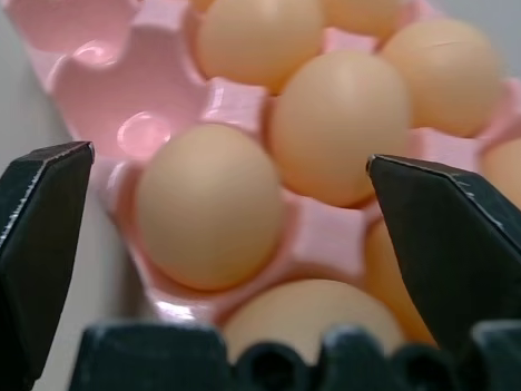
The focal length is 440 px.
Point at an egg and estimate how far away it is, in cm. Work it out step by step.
Position in the image: (208, 206)
Edge pixels: (154, 264), (265, 153)
Size in the image = sqrt((265 - 154)^2 + (264 - 153)^2) = 157 px
Real size ≈ 4.1 cm
Distance = focal length * real size / size in the image = 440 * 4.1 / 157 = 11.5 cm
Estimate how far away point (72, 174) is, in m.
0.086
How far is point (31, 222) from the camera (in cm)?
6.5
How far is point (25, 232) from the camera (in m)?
0.063
